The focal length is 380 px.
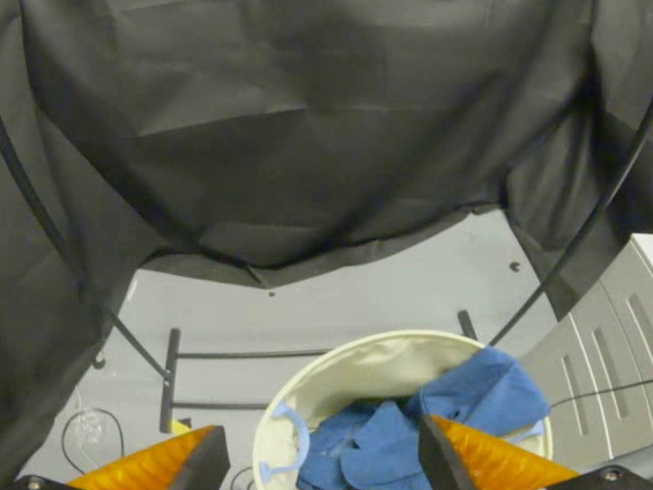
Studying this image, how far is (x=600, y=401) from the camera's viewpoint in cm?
47.9

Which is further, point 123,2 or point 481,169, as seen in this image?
point 481,169

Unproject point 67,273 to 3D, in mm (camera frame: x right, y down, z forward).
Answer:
(-639, 80, 747)

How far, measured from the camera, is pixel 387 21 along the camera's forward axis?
2.260ft

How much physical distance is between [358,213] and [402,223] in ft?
0.595

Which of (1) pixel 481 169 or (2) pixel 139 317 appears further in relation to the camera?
(1) pixel 481 169

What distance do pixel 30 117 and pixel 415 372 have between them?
982 millimetres

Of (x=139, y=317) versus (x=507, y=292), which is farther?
(x=507, y=292)

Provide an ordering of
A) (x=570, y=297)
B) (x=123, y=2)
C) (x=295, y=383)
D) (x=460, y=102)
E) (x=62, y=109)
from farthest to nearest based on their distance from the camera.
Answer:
(x=570, y=297)
(x=460, y=102)
(x=62, y=109)
(x=123, y=2)
(x=295, y=383)

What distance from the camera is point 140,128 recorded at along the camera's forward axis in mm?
760

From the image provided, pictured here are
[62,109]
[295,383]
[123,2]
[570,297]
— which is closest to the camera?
[295,383]

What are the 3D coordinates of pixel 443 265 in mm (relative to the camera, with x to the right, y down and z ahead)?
(375, 74, 1142)

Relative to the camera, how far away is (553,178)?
1.151 m

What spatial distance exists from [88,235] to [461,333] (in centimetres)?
107.1

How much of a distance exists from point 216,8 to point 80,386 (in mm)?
1102

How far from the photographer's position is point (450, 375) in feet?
1.593

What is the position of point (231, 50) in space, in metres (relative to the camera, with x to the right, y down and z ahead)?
(-0.210, -0.493, 0.696)

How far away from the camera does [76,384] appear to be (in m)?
0.752

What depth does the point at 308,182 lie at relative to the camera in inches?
37.23

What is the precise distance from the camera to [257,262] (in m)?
1.052

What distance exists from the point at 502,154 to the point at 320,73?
0.674 meters

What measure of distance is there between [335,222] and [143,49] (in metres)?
0.728

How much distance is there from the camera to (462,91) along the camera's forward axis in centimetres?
84.2
